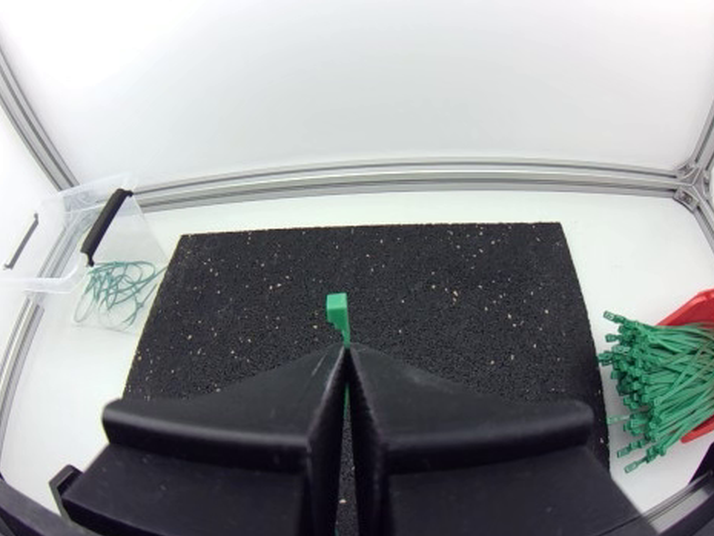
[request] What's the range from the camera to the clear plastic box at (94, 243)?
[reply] It's roughly 32.7 cm from the lens.
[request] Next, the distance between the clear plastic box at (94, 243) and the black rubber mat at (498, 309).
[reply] Estimated: 48.3 cm.
